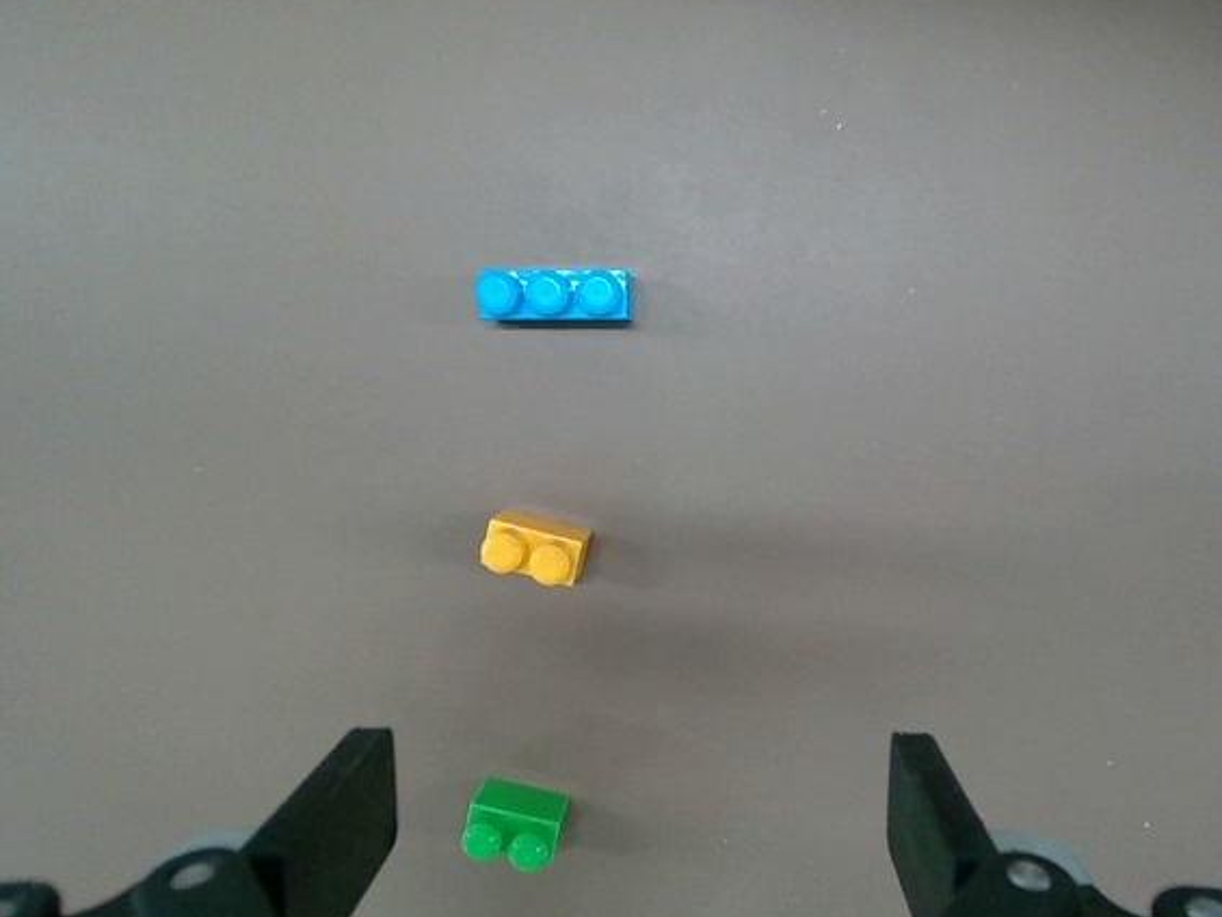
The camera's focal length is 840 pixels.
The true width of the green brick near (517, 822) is 6 centimeters.
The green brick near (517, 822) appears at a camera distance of 56 centimeters.
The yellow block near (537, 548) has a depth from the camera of 54 centimeters.
